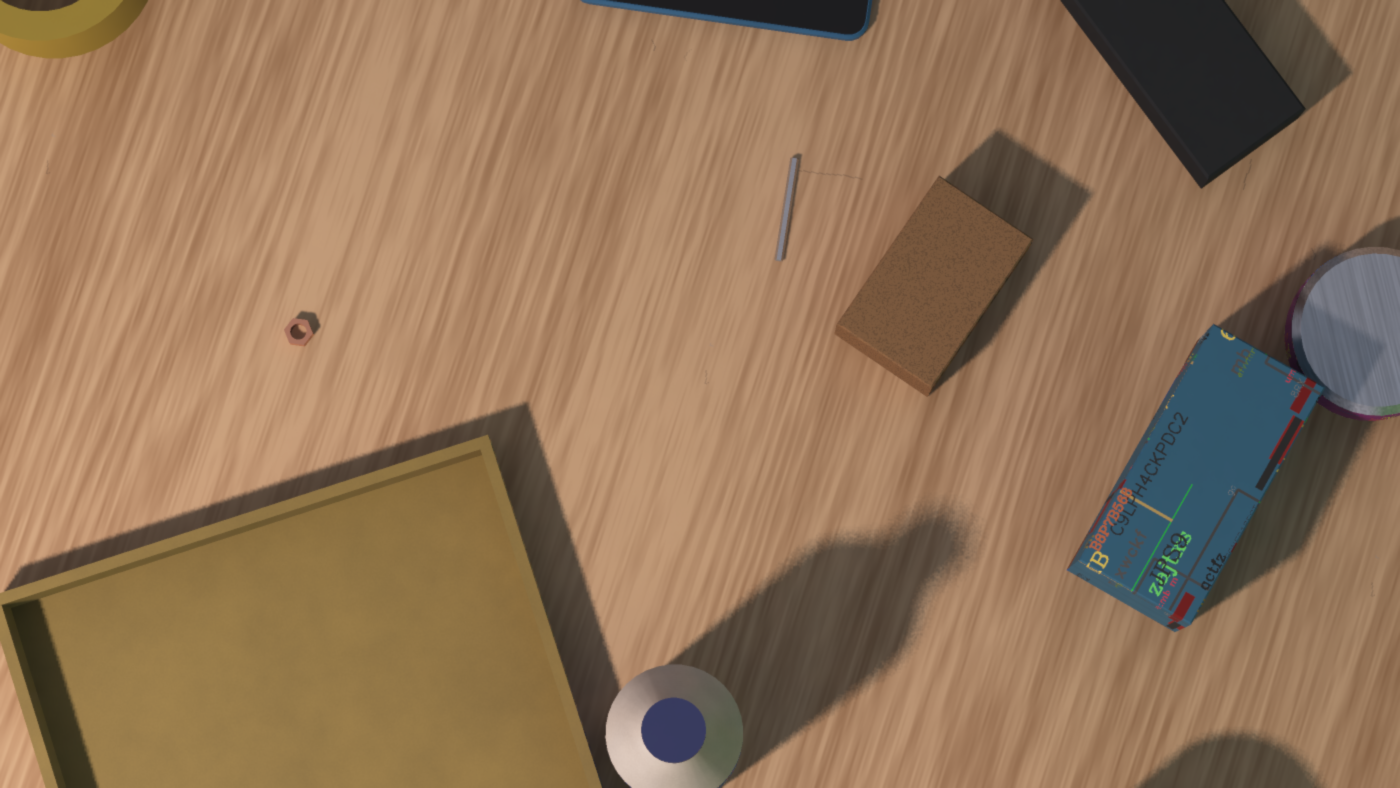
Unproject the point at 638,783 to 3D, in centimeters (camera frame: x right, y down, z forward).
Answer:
(-2.9, 18.4, 199.5)

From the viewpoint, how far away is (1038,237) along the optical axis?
7.055 feet

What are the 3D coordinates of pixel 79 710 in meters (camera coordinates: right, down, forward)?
(-0.311, 0.159, 2.123)

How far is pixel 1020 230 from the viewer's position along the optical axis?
210.9cm

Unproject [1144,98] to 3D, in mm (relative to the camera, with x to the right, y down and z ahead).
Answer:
(224, -149, 2132)

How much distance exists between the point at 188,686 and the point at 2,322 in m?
0.208

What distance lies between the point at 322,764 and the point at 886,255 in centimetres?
38.0

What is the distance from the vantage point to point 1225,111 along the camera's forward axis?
212.4 centimetres

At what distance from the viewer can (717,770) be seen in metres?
1.992

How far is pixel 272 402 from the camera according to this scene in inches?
84.34

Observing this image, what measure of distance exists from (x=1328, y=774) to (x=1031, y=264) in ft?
0.973

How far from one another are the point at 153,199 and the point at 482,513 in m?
0.233

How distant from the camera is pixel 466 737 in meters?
2.121

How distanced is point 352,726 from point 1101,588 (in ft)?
1.253

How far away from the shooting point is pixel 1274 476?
6.772 feet

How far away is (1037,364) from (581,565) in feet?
0.827

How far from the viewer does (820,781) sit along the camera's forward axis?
2121 millimetres

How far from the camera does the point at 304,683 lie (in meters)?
2.124
